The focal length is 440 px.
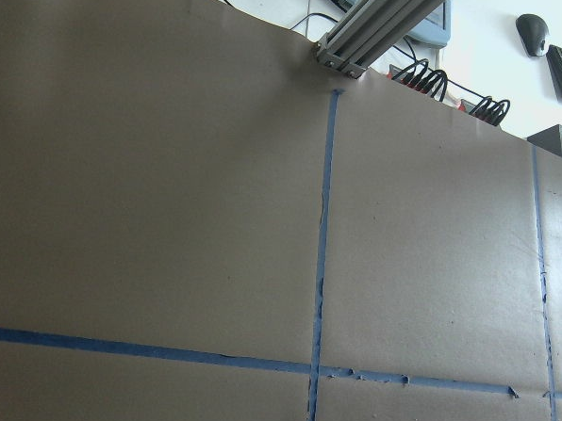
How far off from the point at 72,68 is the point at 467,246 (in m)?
0.529

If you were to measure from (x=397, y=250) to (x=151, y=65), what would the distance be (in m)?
0.358

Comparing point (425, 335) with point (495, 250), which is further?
point (495, 250)

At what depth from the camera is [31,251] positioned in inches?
14.39

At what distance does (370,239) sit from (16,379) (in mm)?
383

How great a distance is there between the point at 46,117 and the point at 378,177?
38.0cm

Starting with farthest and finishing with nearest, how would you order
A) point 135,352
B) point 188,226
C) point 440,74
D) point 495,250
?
point 440,74 > point 495,250 > point 188,226 > point 135,352

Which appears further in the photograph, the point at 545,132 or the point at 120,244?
the point at 545,132

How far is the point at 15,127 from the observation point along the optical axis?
0.385 meters

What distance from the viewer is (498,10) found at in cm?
98.6

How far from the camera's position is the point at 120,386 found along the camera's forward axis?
1.213 ft

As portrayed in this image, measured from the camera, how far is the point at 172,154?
1.460ft

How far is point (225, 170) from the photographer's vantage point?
0.469 metres

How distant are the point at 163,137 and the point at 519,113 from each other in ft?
2.576

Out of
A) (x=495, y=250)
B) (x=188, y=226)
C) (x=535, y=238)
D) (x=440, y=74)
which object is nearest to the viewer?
(x=188, y=226)

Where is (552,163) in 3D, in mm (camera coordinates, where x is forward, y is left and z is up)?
(759, -469, 82)

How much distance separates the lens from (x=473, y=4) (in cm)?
94.6

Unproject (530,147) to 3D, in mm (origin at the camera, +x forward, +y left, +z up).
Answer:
(740, -420, 106)

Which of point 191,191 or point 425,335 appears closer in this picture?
point 191,191

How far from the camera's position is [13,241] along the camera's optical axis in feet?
1.186

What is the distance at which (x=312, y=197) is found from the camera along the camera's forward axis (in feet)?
1.676

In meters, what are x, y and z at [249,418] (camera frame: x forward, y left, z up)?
(0.413, 0.030, -0.198)

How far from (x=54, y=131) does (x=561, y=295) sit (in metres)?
0.729
